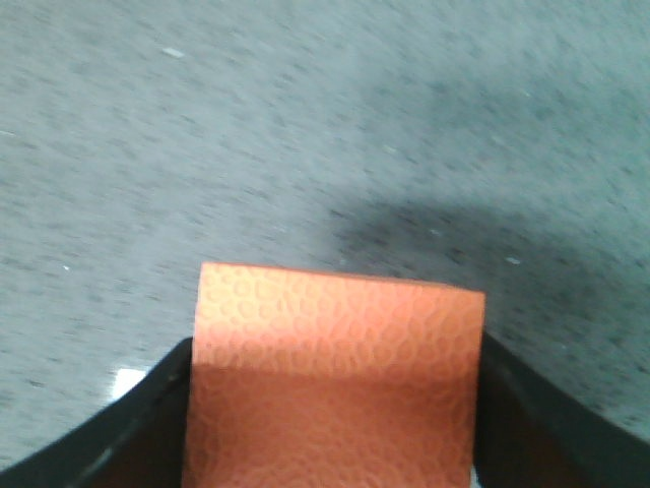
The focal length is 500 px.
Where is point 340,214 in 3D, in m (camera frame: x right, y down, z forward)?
(0.009, -0.008, 0.227)

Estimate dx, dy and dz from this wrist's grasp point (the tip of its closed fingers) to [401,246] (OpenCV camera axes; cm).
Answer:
(3.3, -2.6, 10.6)

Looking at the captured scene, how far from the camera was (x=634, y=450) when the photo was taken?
66 millimetres

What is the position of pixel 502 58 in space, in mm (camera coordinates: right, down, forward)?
(81, -78, 226)

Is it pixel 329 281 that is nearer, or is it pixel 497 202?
pixel 329 281

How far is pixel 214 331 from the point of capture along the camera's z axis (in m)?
0.098

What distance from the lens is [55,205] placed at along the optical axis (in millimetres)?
243

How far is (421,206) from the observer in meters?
0.224

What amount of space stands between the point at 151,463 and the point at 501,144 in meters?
0.198

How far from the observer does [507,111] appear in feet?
0.735

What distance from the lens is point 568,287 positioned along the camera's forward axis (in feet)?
0.701

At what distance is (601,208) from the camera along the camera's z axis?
21.6cm

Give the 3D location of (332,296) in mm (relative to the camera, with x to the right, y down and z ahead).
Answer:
(2, 13, 98)

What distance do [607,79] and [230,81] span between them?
17.0 cm

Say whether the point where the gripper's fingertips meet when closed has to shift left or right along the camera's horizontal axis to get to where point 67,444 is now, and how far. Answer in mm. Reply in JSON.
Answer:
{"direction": "left", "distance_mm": 38}

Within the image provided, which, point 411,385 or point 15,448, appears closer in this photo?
point 411,385

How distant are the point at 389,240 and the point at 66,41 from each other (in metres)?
0.187

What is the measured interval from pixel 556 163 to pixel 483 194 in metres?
0.033

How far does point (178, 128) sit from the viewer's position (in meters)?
0.239

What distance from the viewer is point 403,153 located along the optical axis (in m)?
0.227

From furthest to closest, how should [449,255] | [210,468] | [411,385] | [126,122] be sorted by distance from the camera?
[126,122] → [449,255] → [411,385] → [210,468]

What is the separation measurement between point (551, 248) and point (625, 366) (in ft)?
0.183

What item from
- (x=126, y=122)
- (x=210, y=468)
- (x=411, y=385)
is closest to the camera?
(x=210, y=468)

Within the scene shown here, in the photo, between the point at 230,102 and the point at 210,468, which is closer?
the point at 210,468

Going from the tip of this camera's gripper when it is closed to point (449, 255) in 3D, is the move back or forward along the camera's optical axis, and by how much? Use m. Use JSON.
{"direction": "forward", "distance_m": 0.104}

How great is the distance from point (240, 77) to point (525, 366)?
0.193 metres

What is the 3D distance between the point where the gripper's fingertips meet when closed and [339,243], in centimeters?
11.3
